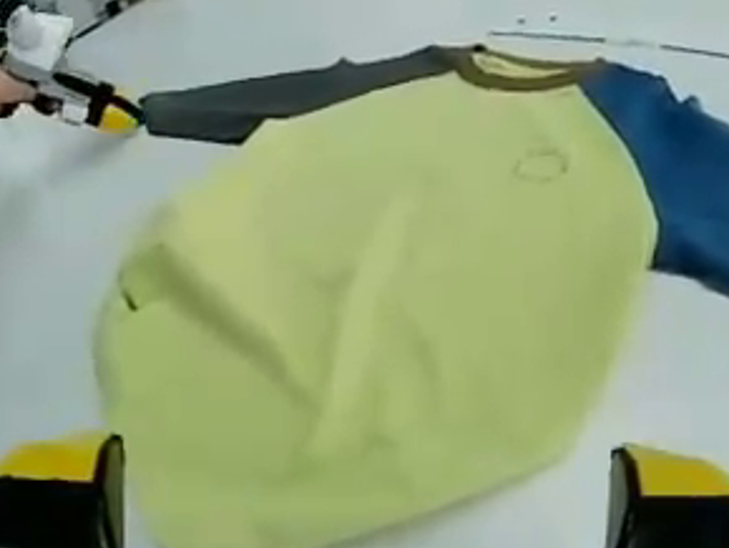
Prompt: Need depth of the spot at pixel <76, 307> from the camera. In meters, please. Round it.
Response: Roughly 0.35 m.

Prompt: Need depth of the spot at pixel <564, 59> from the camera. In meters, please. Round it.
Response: Roughly 0.40 m.

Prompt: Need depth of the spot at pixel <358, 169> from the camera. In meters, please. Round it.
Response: Roughly 0.36 m.

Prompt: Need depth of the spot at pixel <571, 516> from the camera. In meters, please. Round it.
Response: Roughly 0.17 m.

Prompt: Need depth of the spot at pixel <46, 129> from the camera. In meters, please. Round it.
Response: Roughly 0.74 m.

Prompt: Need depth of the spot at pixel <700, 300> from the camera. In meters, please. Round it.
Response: Roughly 0.21 m.

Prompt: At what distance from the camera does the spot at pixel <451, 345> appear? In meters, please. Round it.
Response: 0.24 m from the camera.

